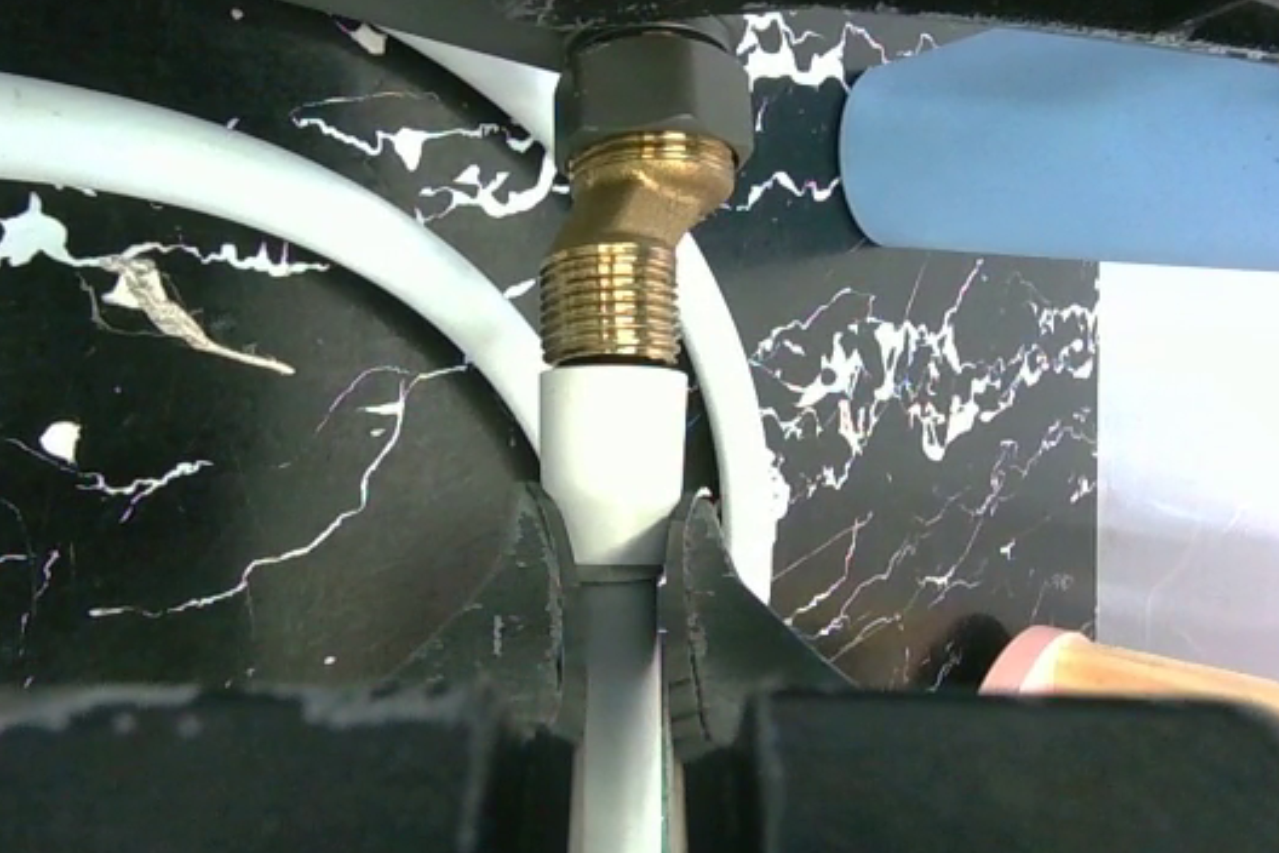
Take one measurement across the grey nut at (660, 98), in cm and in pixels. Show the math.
Actual size ≈ 2.8 cm
Edges: (555, 98), (749, 98)
Size in pixels = 749 - 555 = 194 px
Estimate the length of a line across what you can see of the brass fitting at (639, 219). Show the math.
Actual size ≈ 3.3 cm
Edges: (605, 357), (661, 132)
Size in pixels = √((661 - 605)² + (357 - 132)²) = 232 px
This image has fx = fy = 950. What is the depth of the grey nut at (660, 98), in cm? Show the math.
Distance = focal length × actual size / size in pixels = 950 × 2.8 / 194 = 13.7 cm
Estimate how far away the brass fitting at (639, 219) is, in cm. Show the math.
Distance = focal length × actual size / size in pixels = 950 × 3.3 / 232 = 13.5 cm
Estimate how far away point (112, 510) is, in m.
0.15
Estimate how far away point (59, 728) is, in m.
0.04
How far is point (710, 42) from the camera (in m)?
0.14
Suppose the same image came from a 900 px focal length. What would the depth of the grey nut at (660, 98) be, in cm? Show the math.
Distance = focal length × actual size / size in pixels = 900 × 2.8 / 194 = 13.0 cm
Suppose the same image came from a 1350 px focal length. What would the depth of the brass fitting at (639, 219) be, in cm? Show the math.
Distance = focal length × actual size / size in pixels = 1350 × 3.3 / 232 = 19.2 cm
